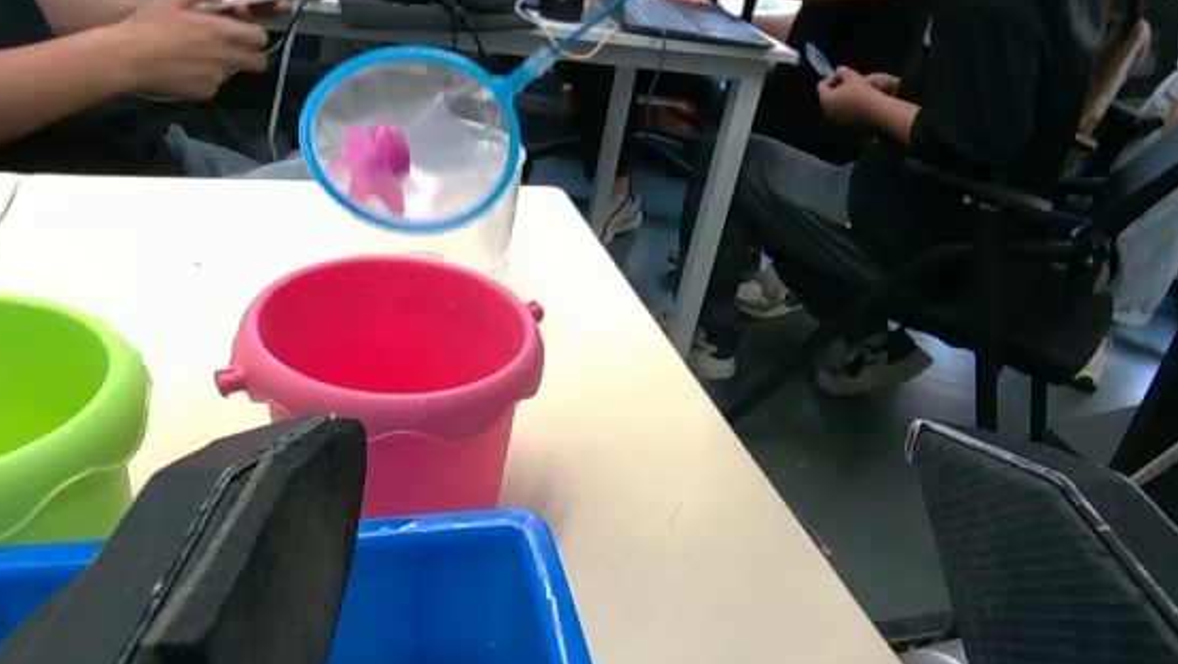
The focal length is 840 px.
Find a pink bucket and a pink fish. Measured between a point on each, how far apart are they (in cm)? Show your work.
Pink bucket: at (459, 334), depth ≈ 32.4 cm
Pink fish: at (374, 159), depth ≈ 32.3 cm
Gap across the image ≈ 7.6 cm
Depth gap = 32.4 - 32.3 = 0.1 cm
Distance = sqrt(gap across the image^2 + depth gap^2) = sqrt(7.6^2 + 0.1^2) = 7.6 cm
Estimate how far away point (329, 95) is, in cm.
31.3
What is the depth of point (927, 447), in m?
0.10
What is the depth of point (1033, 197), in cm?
103.3
